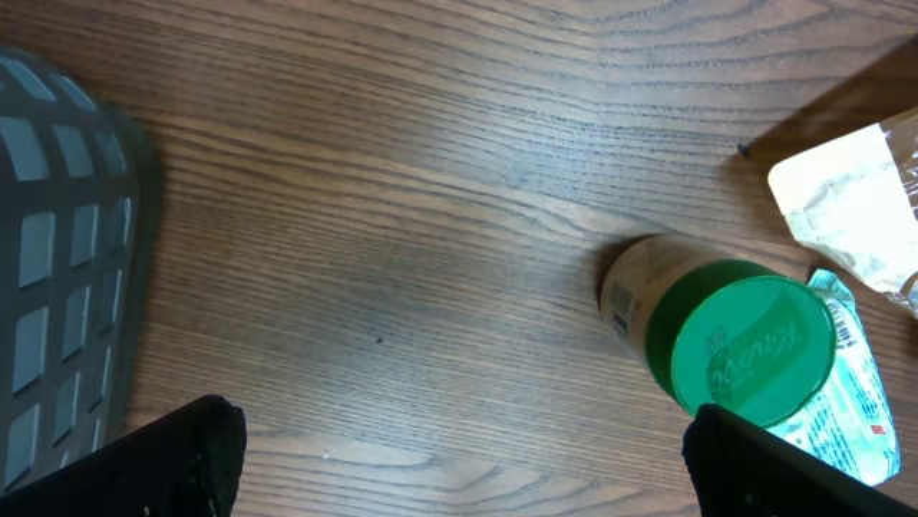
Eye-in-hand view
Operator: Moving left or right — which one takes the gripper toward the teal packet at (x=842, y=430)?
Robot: Right.
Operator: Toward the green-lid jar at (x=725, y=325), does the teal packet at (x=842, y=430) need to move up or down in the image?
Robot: Up.
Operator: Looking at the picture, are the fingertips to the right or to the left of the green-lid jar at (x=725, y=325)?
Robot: Left.
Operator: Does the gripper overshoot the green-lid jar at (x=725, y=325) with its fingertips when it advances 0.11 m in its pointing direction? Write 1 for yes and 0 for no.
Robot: 1
